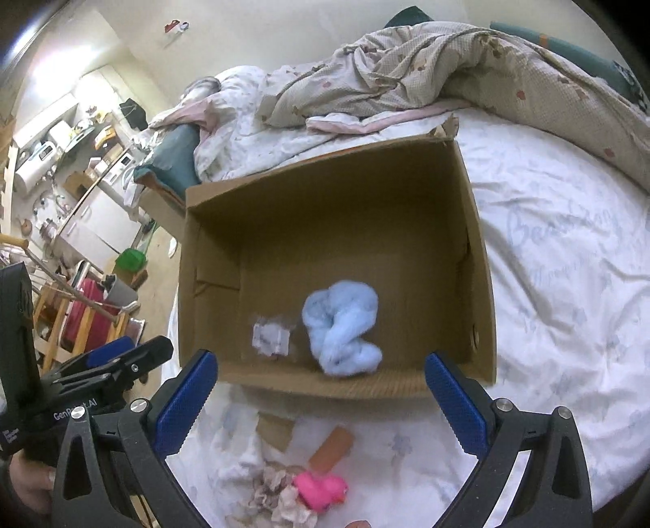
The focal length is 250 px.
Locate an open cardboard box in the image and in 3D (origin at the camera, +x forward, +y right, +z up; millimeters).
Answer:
(475,252), at (153, 108, 21)

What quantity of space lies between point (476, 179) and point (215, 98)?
667mm

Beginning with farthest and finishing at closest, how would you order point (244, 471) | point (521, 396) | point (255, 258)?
point (255, 258) → point (244, 471) → point (521, 396)

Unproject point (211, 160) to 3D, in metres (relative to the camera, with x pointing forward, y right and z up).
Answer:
(0.565, -0.298, 0.324)

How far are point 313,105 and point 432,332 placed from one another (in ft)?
2.192

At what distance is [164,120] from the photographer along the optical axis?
0.553 m

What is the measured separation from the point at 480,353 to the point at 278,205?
245mm

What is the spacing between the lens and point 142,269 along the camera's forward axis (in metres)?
1.703

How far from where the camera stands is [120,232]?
6.459ft

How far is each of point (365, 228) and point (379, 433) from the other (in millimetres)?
220

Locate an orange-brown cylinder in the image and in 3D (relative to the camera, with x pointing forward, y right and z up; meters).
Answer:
(331, 447), at (0.209, 0.008, -0.164)

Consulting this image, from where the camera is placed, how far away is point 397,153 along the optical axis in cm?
17.7

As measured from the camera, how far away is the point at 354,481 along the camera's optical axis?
186 millimetres

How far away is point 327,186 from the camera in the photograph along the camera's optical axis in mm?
233

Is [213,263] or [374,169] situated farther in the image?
[213,263]

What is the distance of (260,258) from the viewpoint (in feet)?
1.072

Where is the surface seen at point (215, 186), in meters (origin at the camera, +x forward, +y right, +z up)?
(0.285, -0.140, 0.123)

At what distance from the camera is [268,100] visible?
63.0cm

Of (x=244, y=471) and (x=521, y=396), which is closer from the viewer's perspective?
(x=521, y=396)

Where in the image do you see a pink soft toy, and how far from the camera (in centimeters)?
(321, 490), 16.5 centimeters

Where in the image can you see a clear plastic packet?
[271, 337]
